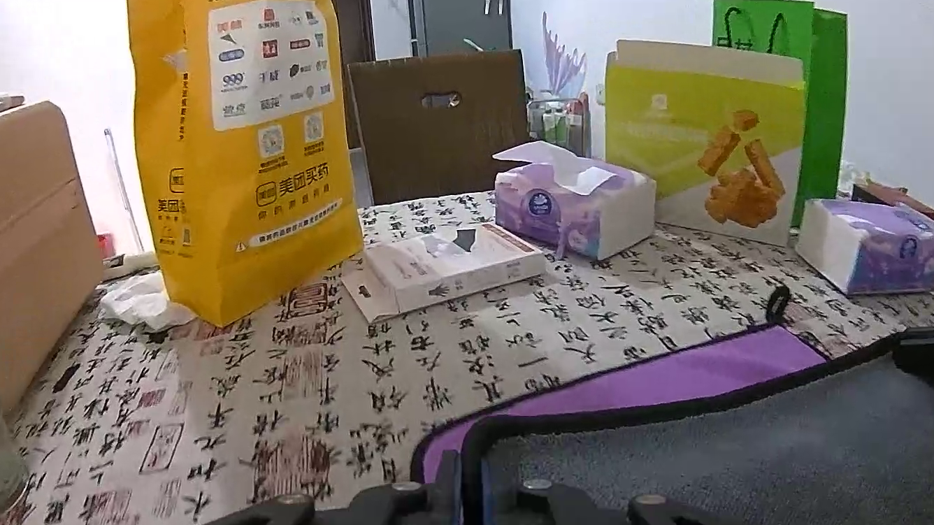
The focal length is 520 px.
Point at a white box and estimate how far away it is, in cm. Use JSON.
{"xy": [414, 273], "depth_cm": 40.6}
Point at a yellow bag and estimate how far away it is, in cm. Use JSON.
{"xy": [251, 210], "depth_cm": 36.8}
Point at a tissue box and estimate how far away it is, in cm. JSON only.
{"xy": [868, 247], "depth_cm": 35.0}
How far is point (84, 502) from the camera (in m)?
0.237
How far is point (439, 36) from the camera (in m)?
2.652
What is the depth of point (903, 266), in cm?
35.6
